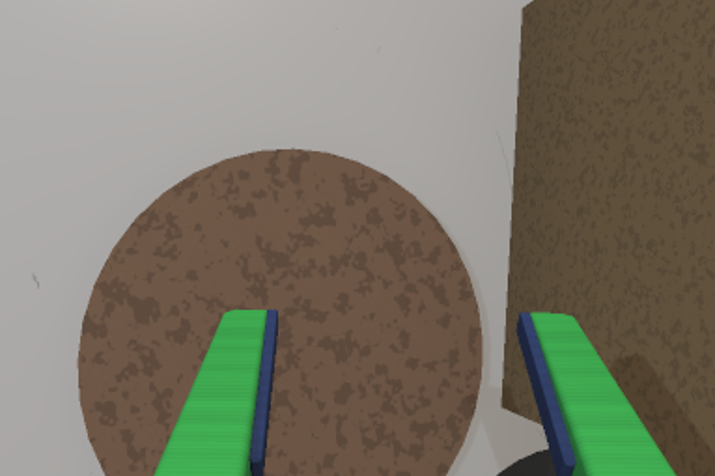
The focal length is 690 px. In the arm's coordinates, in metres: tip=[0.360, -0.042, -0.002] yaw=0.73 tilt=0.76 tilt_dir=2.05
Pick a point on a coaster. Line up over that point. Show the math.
Coaster: at (340, 344)
Where the gripper would land if it went straight down: (305, 295)
Error right in the picture ≈ 0.009 m
Error up in the picture ≈ -0.012 m
Picture right, in the arm's axes = (cos(yaw), sin(yaw)) = (cos(0.73), sin(0.73)) = (0.745, 0.667)
Picture up, in the arm's axes = (-sin(yaw), cos(yaw)) = (-0.667, 0.745)
Move = error right * picture right + error up * picture up = 0.009 * (0.745, 0.667) + (-0.012) * (-0.667, 0.745) = (0.015, -0.003) m
New position = tip + move = (0.360, -0.042) + (0.015, -0.003) = (0.375, -0.045) m
Distance to move = sqrt(0.015^2 + (-0.003)^2) = 0.015 m
Lined up already (within 0.02 m)? 0.015 < 0.02, so yes
